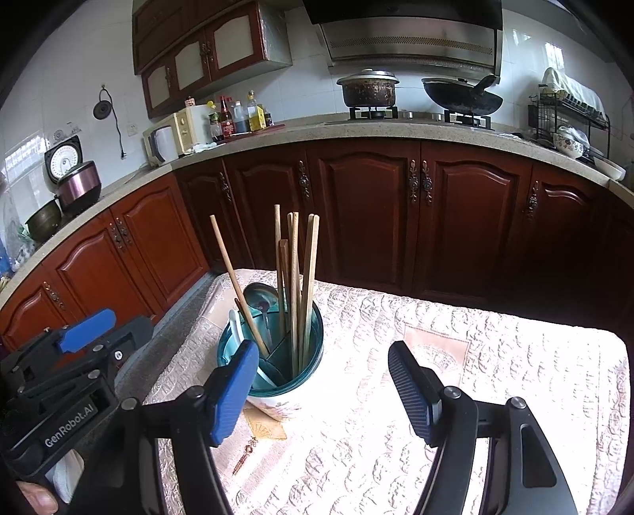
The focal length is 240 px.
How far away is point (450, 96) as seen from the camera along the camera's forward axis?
59.7 cm

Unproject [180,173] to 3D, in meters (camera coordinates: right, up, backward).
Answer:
(-0.729, 0.550, -1.024)

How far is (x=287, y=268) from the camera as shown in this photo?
0.25 m

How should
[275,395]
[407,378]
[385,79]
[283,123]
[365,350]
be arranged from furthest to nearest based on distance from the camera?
[283,123] > [385,79] > [365,350] > [275,395] > [407,378]

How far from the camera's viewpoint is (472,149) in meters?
0.56

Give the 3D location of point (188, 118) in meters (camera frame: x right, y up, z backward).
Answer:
(-0.750, 0.912, -1.002)

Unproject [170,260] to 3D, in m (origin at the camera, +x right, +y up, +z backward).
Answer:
(-0.819, 0.106, -1.135)

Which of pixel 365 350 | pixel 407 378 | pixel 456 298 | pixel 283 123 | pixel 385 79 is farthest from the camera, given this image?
pixel 283 123

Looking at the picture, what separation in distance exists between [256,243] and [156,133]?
87.4cm

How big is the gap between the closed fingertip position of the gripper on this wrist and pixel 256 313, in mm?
167

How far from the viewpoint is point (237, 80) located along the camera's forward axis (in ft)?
3.47

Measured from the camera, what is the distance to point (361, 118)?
0.86m

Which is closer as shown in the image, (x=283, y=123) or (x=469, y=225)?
(x=469, y=225)

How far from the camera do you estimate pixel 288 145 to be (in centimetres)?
78.0

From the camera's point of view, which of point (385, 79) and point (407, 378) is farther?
point (385, 79)

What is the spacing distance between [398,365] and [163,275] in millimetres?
1340

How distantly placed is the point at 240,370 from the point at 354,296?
0.29 meters

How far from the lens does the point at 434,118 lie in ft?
2.12

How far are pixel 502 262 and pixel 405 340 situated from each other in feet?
2.36

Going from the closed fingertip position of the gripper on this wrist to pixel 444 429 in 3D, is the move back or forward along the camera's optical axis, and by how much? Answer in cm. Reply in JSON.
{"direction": "back", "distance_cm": 7.2}

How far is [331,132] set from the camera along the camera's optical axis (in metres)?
0.69

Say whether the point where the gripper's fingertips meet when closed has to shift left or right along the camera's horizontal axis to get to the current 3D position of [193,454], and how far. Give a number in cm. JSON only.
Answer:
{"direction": "left", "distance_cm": 3.6}

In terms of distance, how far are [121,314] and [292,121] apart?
1.39 m

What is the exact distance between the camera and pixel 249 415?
0.934 feet

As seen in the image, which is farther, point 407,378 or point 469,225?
point 469,225

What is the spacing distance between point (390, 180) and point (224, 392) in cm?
80.9

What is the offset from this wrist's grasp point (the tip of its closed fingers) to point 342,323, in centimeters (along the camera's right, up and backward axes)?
(3.1, -3.1, -23.4)
